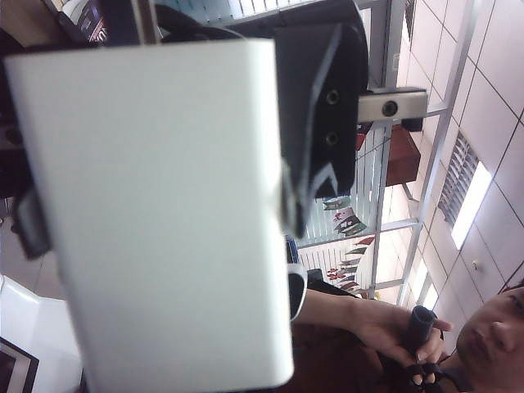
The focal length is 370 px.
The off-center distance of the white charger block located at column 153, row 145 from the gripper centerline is 10 mm to the left.
